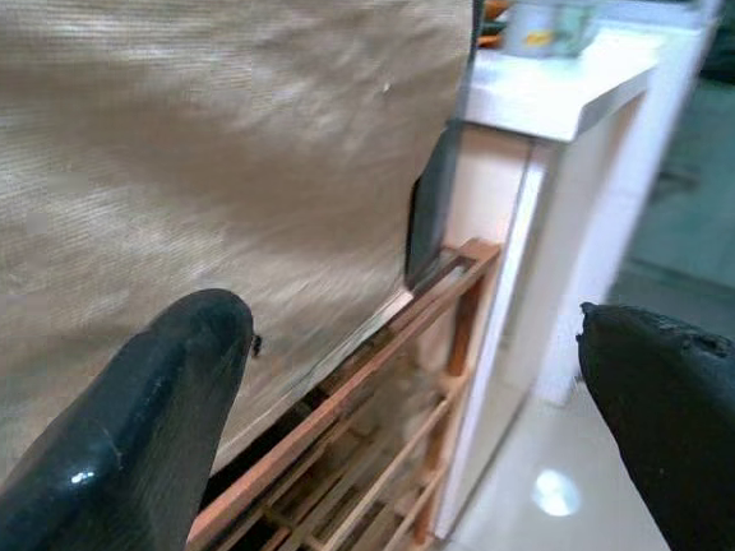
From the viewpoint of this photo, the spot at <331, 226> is 27 cm away.
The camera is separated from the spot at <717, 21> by 82 cm.
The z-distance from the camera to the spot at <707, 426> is 7 cm.
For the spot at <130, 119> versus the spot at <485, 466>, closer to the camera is the spot at <130, 119>.
